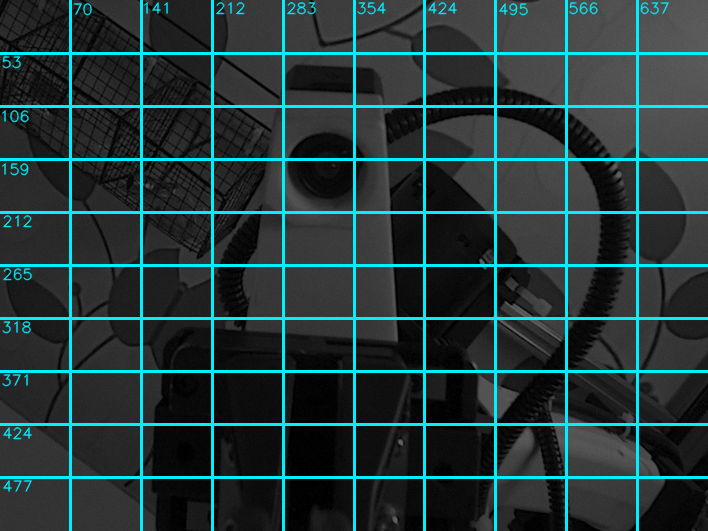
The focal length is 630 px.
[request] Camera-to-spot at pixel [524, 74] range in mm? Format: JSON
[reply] {"answer_mm": 680}
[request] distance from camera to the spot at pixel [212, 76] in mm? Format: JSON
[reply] {"answer_mm": 685}
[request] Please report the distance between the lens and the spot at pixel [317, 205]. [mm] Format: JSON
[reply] {"answer_mm": 175}
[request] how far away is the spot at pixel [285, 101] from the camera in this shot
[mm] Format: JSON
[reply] {"answer_mm": 173}
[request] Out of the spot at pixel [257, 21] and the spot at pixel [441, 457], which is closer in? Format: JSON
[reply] {"answer": "spot at pixel [441, 457]"}
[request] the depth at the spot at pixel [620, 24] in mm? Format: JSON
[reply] {"answer_mm": 664}
